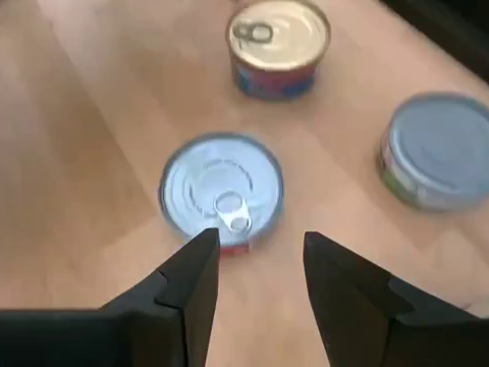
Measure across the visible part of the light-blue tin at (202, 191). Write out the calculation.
True size ≈ 8.2 cm
Opposite edges: (159, 191), (281, 191)
Size in pixels = 281 − 159 = 122 px
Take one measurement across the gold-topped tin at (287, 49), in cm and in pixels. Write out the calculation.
True size ≈ 7.5 cm
Opposite edges: (229, 49), (326, 49)
Size in pixels = 326 − 229 = 97 px
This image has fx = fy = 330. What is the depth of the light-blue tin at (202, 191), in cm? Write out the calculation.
Depth = focal length × true size ÷ size in pixels = 330 × 8.2 ÷ 122 = 22.2 cm
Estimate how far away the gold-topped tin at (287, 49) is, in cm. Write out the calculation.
Depth = focal length × true size ÷ size in pixels = 330 × 7.5 ÷ 97 = 25.5 cm
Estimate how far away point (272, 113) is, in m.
0.282
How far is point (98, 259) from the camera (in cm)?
23.7
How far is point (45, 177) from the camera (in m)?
0.268
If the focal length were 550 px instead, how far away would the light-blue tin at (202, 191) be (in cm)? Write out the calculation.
Depth = focal length × true size ÷ size in pixels = 550 × 8.2 ÷ 122 = 37.0 cm
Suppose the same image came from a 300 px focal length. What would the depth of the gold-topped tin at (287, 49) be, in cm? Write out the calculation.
Depth = focal length × true size ÷ size in pixels = 300 × 7.5 ÷ 97 = 23.2 cm
